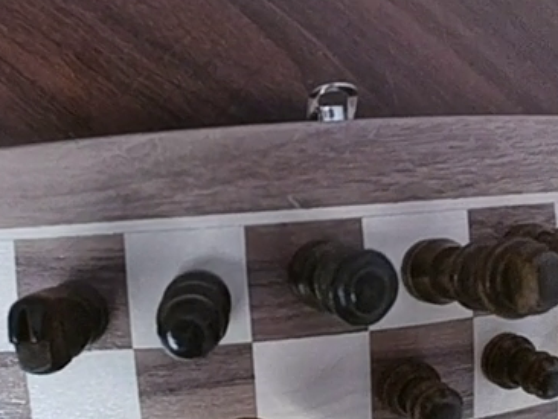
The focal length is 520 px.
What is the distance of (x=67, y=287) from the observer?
11.9 cm

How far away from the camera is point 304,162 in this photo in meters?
0.133

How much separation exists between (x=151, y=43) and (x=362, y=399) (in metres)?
0.123

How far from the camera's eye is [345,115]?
14.6 cm

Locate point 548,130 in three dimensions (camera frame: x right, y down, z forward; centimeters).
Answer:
(8.2, -2.4, 14.1)

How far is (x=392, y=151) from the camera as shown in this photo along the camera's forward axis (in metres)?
0.136

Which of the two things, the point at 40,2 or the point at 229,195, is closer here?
the point at 229,195

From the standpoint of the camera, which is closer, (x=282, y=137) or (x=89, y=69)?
(x=282, y=137)

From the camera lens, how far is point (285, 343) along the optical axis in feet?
0.424

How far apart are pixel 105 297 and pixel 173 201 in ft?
0.099

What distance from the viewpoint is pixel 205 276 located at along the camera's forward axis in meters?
0.123

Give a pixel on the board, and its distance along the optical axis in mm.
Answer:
(203, 151), 130 mm

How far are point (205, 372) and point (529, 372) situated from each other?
0.271 feet

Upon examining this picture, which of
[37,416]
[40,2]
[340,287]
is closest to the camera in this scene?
[340,287]

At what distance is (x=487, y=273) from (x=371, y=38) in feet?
0.324

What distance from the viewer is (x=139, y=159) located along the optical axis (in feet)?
0.421

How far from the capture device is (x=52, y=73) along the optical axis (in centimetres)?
15.1

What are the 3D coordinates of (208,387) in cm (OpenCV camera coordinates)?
(-1.8, 4.6, 12.7)
